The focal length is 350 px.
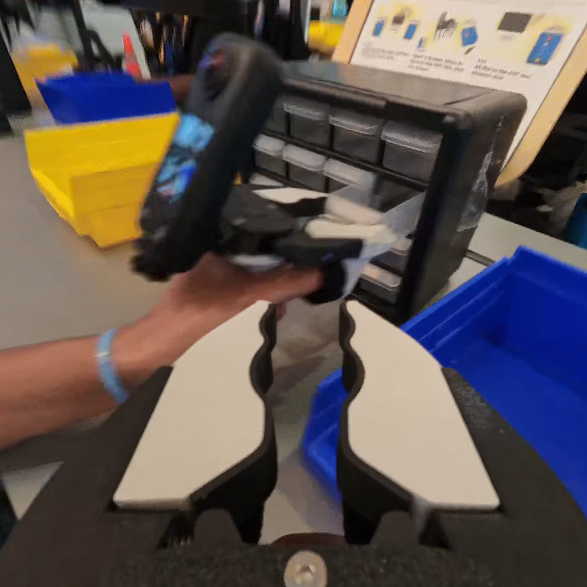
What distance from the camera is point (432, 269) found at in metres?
0.374

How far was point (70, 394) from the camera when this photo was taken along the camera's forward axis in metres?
0.225

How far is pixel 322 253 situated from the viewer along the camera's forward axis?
224 mm

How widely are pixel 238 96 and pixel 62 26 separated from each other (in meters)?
4.891

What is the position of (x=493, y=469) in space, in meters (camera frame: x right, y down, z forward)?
(0.039, 0.034, 0.062)

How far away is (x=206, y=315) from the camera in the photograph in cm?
22.2

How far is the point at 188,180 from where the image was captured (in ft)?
0.607

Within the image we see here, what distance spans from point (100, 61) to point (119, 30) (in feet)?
9.208

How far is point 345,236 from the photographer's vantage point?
0.799ft

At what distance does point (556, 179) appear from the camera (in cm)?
155.2

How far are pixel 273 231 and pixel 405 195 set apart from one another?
17.7cm

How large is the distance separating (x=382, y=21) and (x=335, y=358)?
495 mm

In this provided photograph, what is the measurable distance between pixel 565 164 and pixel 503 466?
194.9 cm

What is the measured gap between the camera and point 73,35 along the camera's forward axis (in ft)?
12.509

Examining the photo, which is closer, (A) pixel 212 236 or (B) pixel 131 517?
(B) pixel 131 517

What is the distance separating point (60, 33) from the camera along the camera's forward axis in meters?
3.825

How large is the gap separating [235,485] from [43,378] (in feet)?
0.710

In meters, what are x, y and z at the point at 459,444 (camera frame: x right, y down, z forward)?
(0.035, 0.032, 0.068)

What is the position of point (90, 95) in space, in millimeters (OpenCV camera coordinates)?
(-494, -474, 950)
